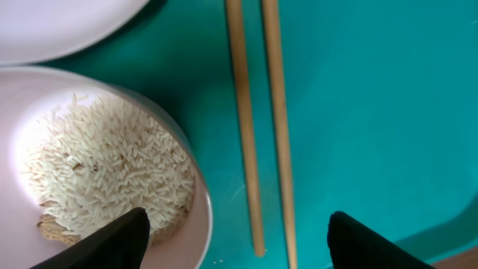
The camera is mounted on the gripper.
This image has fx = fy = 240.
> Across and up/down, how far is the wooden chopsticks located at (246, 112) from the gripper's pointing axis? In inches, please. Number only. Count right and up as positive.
[0.2, 1.0]
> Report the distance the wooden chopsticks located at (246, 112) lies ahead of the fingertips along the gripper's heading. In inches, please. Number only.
2.0
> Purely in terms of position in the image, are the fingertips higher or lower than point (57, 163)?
Lower
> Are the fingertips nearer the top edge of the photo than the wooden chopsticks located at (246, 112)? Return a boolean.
False
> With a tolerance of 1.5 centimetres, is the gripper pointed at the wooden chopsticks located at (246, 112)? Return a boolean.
False
